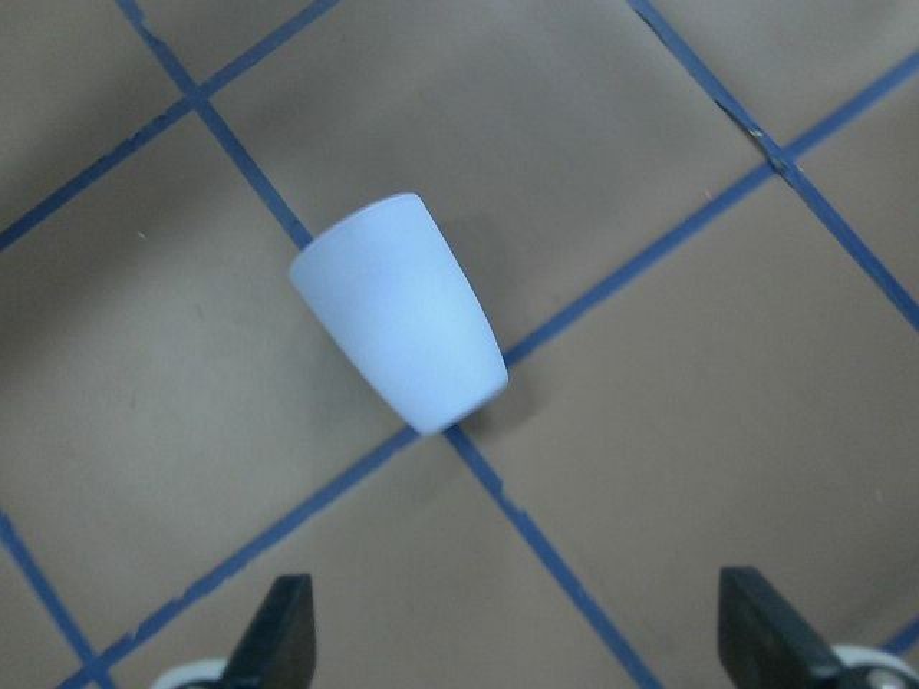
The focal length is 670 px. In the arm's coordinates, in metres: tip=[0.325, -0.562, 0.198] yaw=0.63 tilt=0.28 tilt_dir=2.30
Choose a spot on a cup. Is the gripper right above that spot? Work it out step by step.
Cup: pixel (381, 279)
Going straight down, the gripper lands at: (501, 517)
Gap right in the picture ≈ -0.052 m
Gap up in the picture ≈ 0.114 m
Picture right, in the arm's axes = (cos(yaw), sin(yaw)) = (cos(0.63), sin(0.63)) = (0.808, 0.589)
Picture up, in the arm's axes = (-sin(yaw), cos(yaw)) = (-0.589, 0.808)
Move = gap right * picture right + gap up * picture up = -0.052 * (0.808, 0.589) + 0.114 * (-0.589, 0.808) = (-0.109, 0.061) m
Target = tip + move = (0.325, -0.562) + (-0.109, 0.061) = (0.216, -0.501) m
Distance to move = sqrt((-0.109)^2 + 0.061^2) = 0.125 m
Lined up (within 0.02 m)? 0.125 >= 0.02, so no
